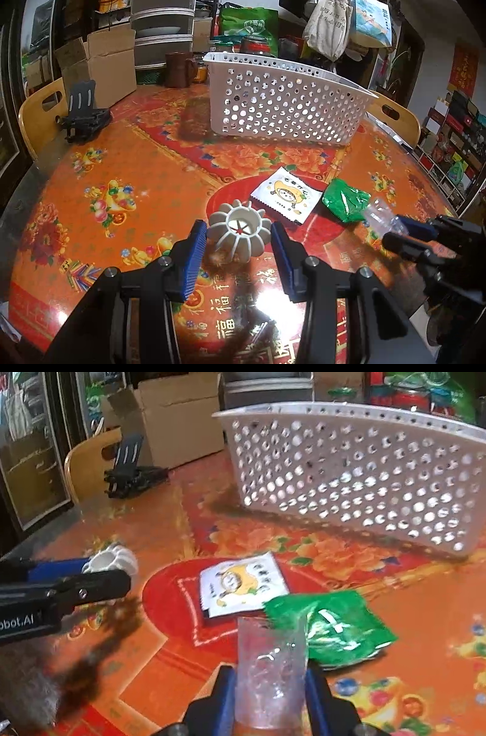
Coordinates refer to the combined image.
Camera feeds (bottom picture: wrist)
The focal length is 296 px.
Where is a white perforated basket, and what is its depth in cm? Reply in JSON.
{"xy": [360, 470], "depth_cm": 23.4}
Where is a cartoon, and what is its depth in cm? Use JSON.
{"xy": [243, 583], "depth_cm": 22.1}
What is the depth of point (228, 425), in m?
0.262
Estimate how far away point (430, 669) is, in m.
0.164
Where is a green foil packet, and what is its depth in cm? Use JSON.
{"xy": [331, 629], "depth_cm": 17.8}
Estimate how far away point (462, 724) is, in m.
0.132
